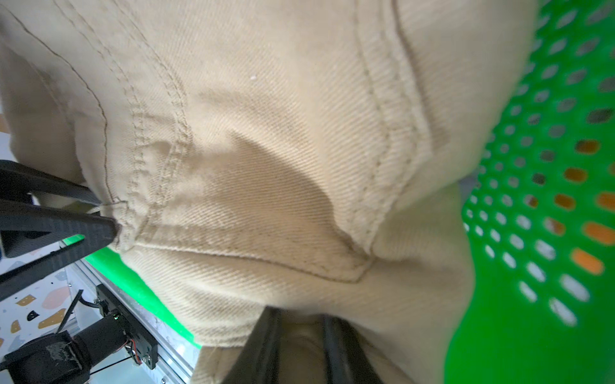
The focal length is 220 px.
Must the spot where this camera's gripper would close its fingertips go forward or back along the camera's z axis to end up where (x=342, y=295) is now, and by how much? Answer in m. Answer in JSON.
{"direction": "back", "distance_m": 0.023}

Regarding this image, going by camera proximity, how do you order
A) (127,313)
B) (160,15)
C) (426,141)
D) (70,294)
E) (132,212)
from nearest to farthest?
1. (426,141)
2. (160,15)
3. (132,212)
4. (127,313)
5. (70,294)

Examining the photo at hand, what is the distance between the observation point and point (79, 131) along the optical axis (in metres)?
0.134

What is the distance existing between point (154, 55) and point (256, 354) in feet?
0.407

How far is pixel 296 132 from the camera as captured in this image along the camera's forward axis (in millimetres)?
84

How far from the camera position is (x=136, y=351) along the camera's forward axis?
16.50 inches

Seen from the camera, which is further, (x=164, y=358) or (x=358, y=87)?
(x=164, y=358)

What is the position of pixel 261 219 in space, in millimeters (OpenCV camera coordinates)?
(-17, 11, 89)

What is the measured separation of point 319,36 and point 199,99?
2.57 inches

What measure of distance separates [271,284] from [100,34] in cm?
13.6

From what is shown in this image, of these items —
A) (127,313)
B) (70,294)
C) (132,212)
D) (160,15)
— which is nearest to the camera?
(160,15)

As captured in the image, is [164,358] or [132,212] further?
[164,358]

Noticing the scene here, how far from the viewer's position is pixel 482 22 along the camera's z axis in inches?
1.94

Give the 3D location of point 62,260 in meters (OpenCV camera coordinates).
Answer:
(-0.140, 0.038, 0.125)

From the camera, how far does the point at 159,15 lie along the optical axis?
0.295 ft

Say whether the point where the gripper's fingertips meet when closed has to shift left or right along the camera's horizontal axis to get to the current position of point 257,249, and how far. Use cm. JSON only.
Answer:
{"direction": "left", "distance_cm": 1.9}

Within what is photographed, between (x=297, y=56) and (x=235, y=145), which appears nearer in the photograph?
(x=297, y=56)

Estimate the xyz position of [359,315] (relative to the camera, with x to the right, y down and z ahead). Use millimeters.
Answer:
(18, 38, 70)

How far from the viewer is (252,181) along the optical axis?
0.093 metres

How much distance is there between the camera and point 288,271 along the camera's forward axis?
7.9 centimetres

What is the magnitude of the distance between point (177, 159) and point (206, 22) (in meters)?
0.059

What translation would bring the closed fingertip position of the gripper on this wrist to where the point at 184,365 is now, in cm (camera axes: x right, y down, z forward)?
(-19.7, 21.8, 26.0)

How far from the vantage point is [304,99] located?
2.96 inches

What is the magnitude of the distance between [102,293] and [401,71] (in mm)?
625

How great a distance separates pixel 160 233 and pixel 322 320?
83mm

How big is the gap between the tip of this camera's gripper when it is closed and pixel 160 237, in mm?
75

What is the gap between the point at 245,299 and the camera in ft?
0.270
